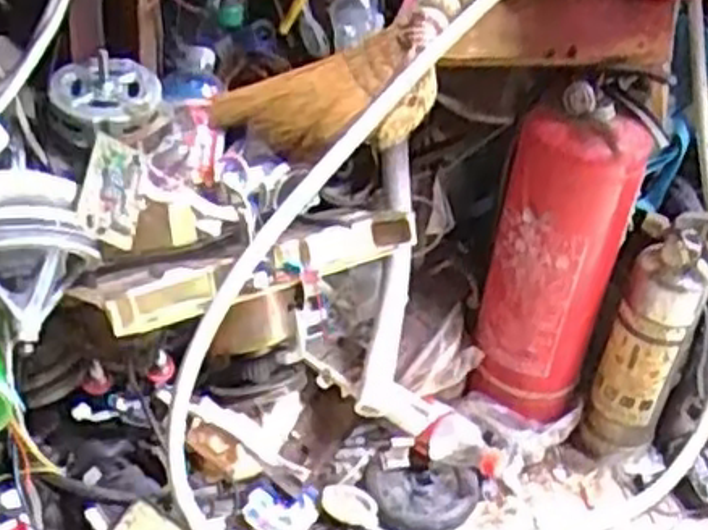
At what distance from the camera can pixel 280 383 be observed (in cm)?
110.7

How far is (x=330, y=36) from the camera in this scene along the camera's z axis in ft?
4.00

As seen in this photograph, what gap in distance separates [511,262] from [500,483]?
26.1 centimetres

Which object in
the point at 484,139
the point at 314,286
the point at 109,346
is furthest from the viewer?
the point at 484,139

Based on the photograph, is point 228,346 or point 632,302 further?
point 632,302

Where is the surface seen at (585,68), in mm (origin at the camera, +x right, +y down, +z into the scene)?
(247, -209, 1062)

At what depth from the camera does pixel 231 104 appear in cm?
112.9

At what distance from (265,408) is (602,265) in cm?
41.7

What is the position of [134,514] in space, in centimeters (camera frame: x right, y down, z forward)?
(-21.0, 23.9, 96.4)

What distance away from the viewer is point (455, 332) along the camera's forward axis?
1.24 m

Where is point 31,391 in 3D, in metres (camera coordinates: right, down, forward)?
(-0.336, 0.132, 1.048)

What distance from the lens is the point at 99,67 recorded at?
1053 millimetres

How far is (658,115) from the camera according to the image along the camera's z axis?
1114 millimetres

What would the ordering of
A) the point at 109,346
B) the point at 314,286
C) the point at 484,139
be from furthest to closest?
the point at 484,139, the point at 314,286, the point at 109,346

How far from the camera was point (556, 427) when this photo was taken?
125.0 cm

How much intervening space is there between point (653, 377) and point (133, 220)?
633mm

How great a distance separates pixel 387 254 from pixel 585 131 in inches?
10.03

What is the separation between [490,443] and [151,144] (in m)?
0.53

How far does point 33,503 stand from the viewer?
1001 mm

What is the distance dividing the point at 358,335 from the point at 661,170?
431 millimetres

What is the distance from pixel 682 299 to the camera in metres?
1.14

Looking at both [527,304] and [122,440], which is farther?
[527,304]
